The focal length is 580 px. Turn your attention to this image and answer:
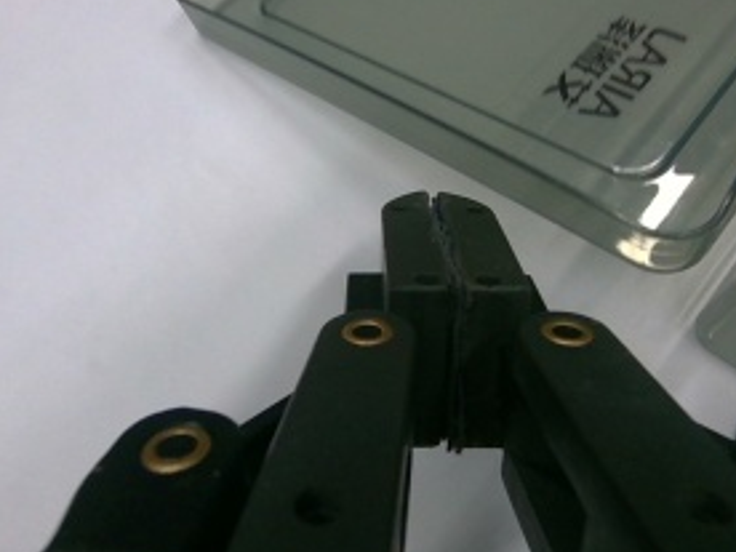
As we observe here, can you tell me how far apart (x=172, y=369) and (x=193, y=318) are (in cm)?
1.1

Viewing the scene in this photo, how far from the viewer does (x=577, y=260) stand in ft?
0.382

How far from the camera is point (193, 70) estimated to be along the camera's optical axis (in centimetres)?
15.3

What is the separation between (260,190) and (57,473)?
0.236 ft

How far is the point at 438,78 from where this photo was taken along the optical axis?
5.21 inches

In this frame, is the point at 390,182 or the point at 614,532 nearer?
the point at 614,532

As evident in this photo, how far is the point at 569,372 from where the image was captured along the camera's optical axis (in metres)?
0.070

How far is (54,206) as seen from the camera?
14.4 cm

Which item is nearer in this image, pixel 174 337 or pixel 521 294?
pixel 521 294

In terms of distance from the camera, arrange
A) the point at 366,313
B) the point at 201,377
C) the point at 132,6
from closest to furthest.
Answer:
1. the point at 366,313
2. the point at 201,377
3. the point at 132,6

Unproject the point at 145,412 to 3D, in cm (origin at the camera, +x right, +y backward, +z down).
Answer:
(-4.5, -11.9, 2.8)

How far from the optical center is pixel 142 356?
12.4 cm

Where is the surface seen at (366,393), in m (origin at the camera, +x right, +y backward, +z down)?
(0.000, -0.067, 0.014)

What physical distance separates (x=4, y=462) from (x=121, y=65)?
103 mm

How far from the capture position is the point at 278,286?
0.411ft

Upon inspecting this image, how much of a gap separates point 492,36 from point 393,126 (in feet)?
0.108

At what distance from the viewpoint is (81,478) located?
0.116 m

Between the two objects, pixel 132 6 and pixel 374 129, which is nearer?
pixel 374 129

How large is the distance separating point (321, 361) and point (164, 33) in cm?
12.7

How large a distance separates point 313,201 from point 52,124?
7.7cm

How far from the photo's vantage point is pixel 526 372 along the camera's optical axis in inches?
2.94

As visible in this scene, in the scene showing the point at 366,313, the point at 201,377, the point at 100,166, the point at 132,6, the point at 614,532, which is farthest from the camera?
the point at 132,6

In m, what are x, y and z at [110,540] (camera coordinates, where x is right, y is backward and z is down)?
(-0.022, -0.051, 0.023)
